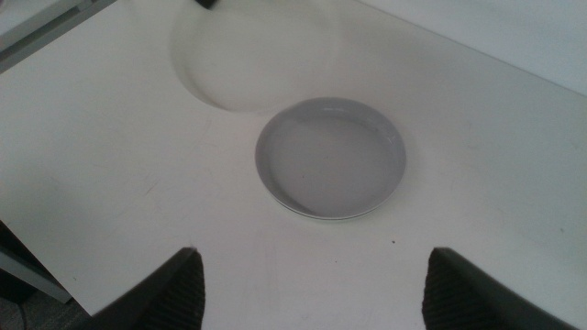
The off-center distance of the grey bowl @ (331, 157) from the gripper centerline is 39 mm right.
The axial distance from the jaws to the grey bowl is 392 mm.
